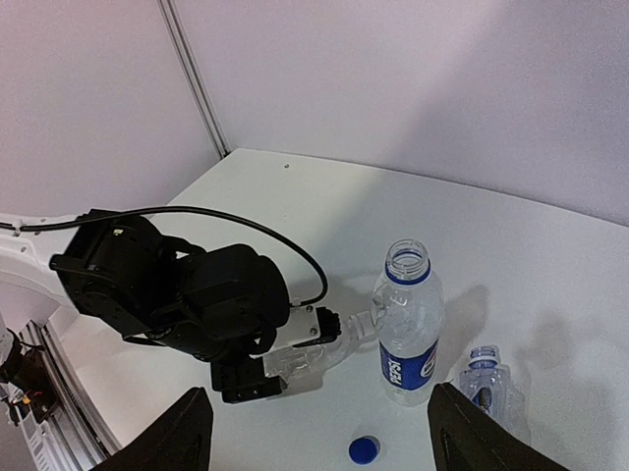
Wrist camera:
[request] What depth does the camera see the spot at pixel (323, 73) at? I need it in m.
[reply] Approximately 0.619 m.
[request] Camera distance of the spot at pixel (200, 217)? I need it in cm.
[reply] The spot at pixel (200, 217) sits about 72.2 cm away.
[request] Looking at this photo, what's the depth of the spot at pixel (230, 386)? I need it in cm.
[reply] Around 31.2 cm.
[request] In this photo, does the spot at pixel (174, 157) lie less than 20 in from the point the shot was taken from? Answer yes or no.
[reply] No.
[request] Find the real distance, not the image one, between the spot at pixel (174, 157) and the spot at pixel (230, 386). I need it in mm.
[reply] That's roughly 733 mm.
